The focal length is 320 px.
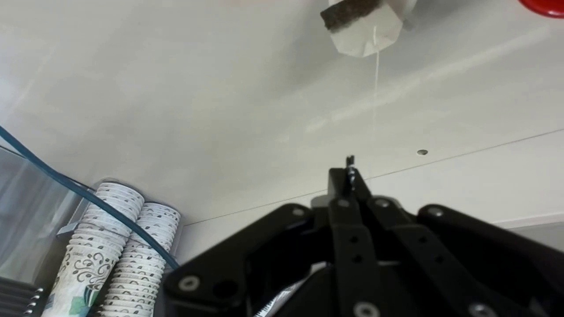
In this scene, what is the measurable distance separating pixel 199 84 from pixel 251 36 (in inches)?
3.94

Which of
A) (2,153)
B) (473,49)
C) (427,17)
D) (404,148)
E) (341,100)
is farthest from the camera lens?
(2,153)

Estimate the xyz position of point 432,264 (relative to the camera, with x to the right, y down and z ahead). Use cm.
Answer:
(3.9, 2.8, 8.6)

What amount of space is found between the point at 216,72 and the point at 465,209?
354mm

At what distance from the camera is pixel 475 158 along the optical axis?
0.439 metres

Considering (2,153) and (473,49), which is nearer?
(473,49)

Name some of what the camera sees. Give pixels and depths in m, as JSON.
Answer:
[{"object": "tea bag", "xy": [365, 33], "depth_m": 0.255}]

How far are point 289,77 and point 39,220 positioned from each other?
541 mm

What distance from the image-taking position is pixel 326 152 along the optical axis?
0.478 meters

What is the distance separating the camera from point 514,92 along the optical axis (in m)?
0.350

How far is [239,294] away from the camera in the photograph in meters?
0.086

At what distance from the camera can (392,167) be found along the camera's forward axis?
49.3cm

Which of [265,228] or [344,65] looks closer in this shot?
[265,228]

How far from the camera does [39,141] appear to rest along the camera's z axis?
54.1 cm

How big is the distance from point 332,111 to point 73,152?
0.454m

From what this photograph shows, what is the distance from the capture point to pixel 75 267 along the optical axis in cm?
54.3

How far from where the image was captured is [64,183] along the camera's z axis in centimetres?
37.4

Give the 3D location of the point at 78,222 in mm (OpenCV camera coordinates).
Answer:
(-367, 112, 577)
